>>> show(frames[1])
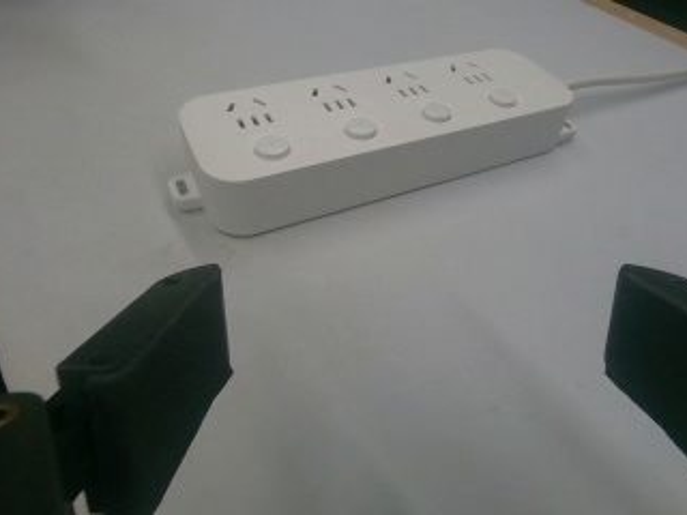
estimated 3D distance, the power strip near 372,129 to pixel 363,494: 14.7 cm
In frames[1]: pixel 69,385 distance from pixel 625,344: 9.3 cm
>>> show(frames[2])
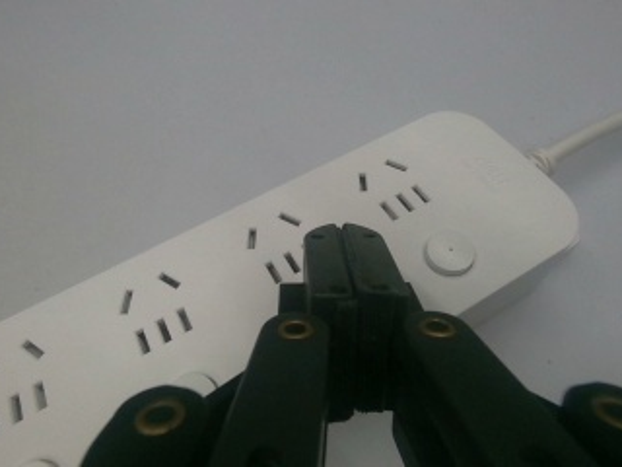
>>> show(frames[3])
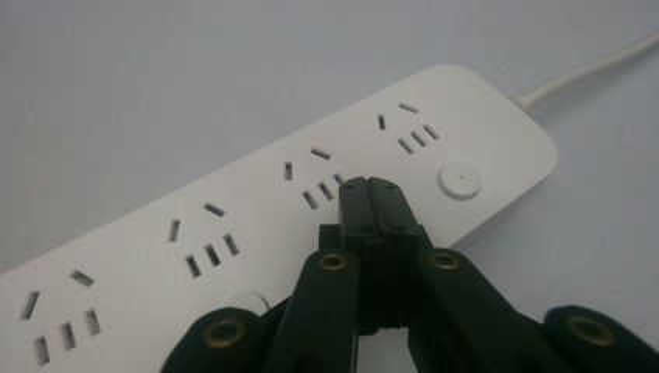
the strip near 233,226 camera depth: 11.0 cm
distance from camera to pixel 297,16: 21.7 cm
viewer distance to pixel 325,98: 18.1 cm
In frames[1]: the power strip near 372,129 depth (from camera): 21.0 cm
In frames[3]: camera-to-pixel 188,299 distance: 9.8 cm
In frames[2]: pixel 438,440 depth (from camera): 6.0 cm
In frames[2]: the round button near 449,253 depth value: 12.7 cm
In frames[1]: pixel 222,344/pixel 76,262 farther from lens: pixel 76,262
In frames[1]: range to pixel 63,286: 18.4 cm
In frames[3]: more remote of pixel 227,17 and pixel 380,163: pixel 227,17
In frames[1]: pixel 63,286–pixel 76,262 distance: 1.2 cm
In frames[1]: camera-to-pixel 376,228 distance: 21.6 cm
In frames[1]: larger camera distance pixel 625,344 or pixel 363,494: pixel 363,494
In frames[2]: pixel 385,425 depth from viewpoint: 13.1 cm
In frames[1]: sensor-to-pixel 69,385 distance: 6.2 cm
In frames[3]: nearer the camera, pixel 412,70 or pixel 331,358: pixel 331,358
